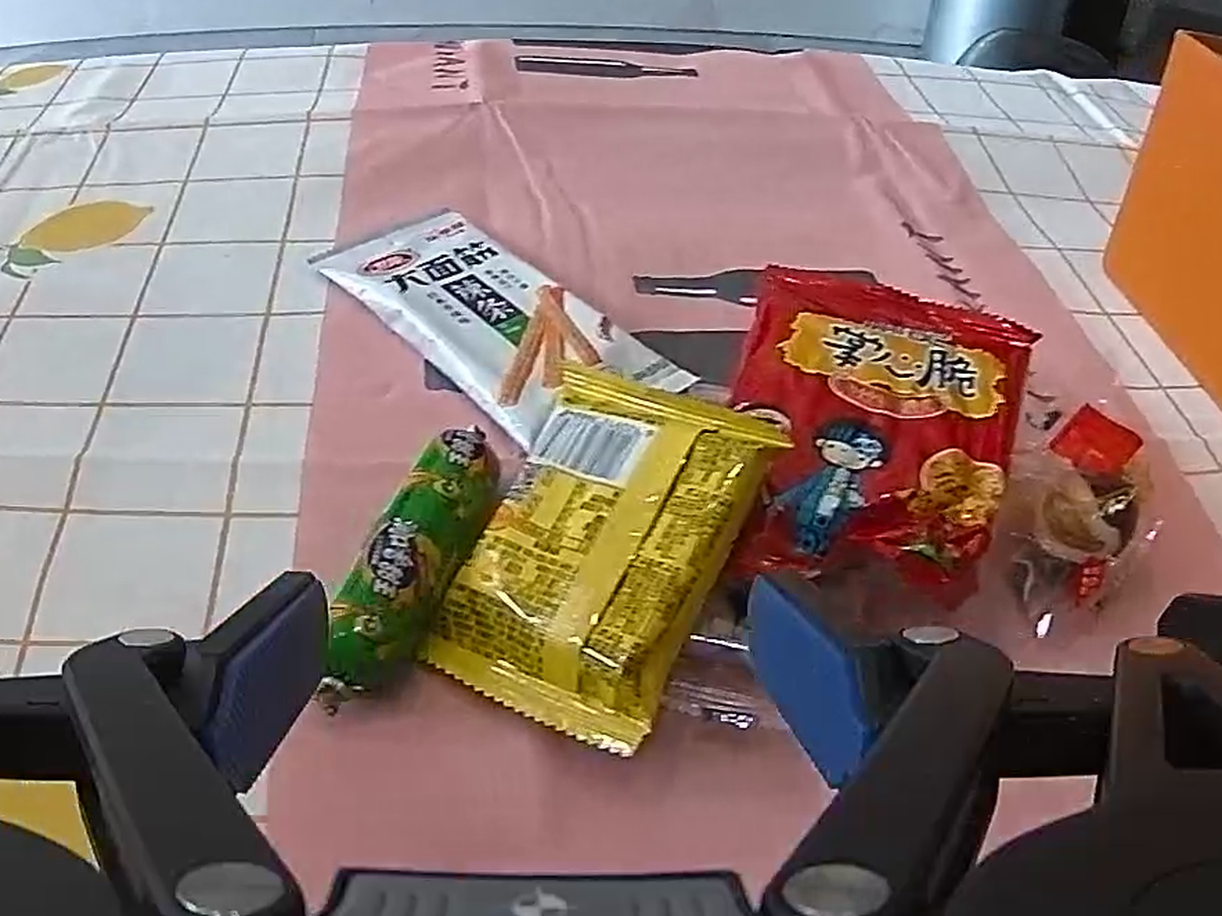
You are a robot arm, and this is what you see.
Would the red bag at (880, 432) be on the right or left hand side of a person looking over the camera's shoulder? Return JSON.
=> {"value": "right"}
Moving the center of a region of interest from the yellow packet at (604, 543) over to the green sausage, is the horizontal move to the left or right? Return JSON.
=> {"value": "left"}
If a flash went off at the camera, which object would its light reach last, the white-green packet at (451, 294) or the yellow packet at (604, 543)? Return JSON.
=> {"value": "the white-green packet"}
